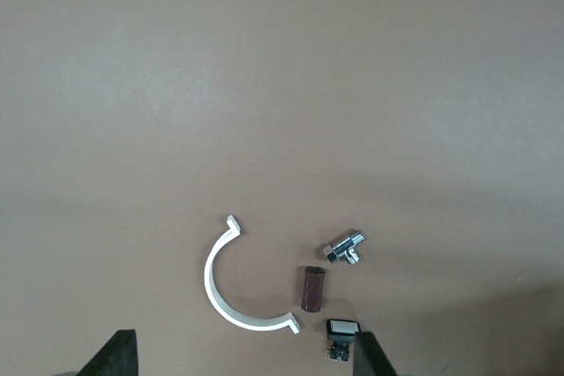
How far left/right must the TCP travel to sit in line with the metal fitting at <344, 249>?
4.6 inches to the right or so.
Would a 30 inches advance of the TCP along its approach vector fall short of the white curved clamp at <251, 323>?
nope
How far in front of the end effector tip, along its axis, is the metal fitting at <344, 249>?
Still 13.8 inches.
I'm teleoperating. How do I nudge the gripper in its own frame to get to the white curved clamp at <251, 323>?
Move 0.6 inches to the left, 5.3 inches down and 14.7 inches forward.
